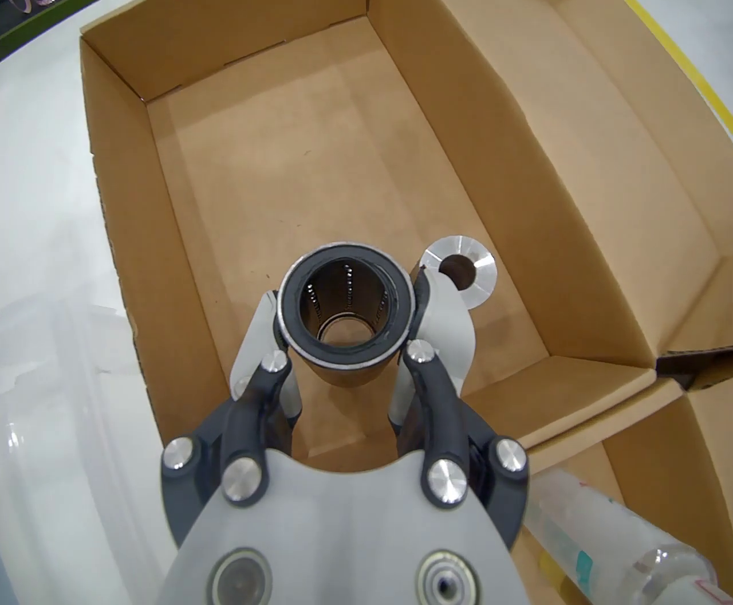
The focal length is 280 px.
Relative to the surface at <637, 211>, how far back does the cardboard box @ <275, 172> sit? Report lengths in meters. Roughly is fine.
0.06 meters
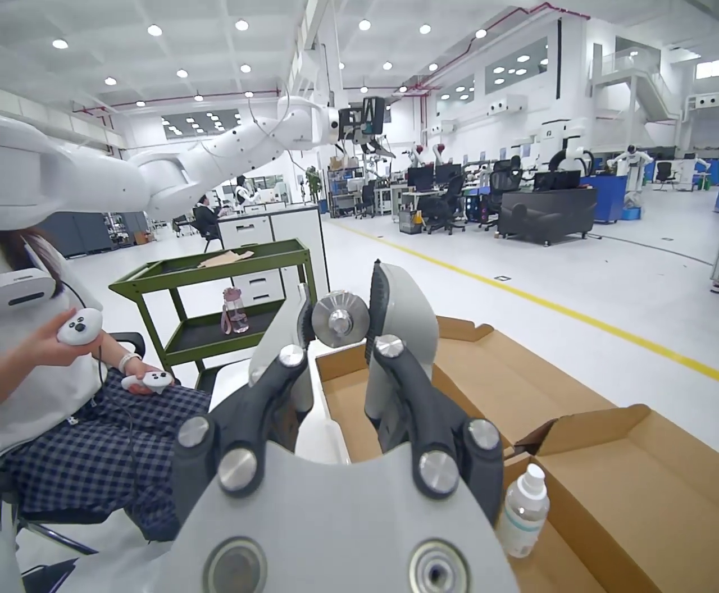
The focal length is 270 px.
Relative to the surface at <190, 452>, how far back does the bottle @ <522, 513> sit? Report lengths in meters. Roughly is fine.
0.18 meters
